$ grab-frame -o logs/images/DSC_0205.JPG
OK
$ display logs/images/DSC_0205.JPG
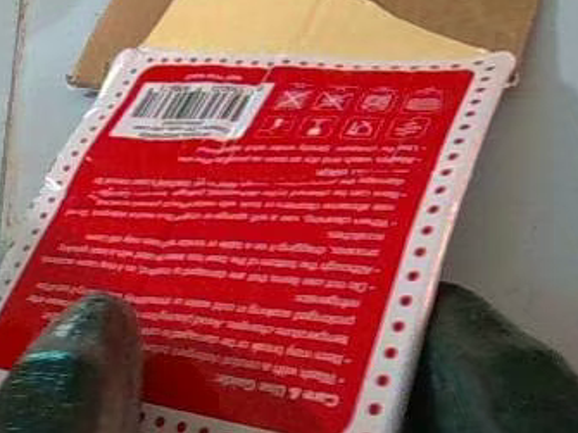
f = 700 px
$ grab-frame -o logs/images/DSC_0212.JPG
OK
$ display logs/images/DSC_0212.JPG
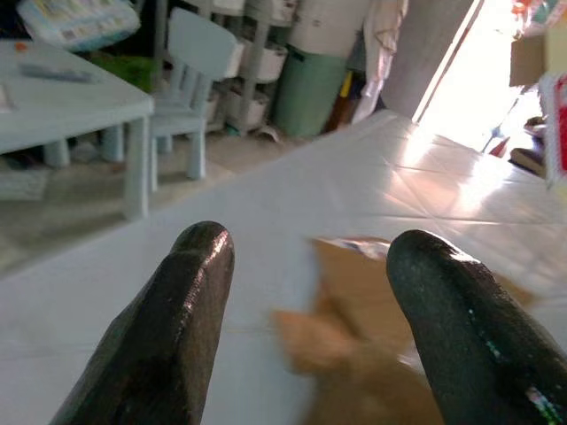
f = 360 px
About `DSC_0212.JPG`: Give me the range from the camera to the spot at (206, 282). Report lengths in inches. Its depth is about 2.9 inches.
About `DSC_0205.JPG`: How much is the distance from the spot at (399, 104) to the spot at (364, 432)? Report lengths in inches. About 2.4 inches, straight-line.
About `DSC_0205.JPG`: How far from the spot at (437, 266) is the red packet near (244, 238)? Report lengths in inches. Close to 1.3 inches.
